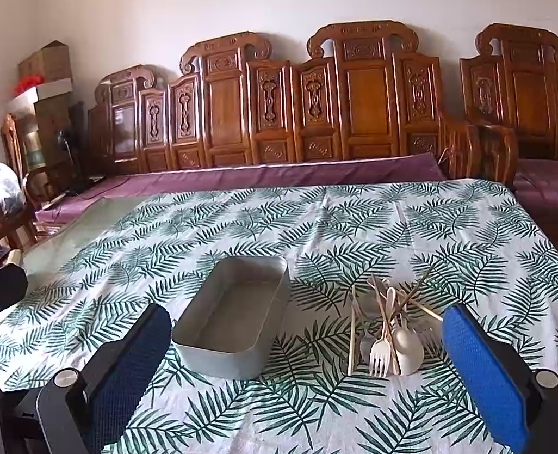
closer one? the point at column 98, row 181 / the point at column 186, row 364 The point at column 186, row 364.
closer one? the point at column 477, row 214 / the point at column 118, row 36 The point at column 477, row 214.
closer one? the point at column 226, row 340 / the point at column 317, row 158 The point at column 226, row 340.
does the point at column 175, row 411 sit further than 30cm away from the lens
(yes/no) Yes.
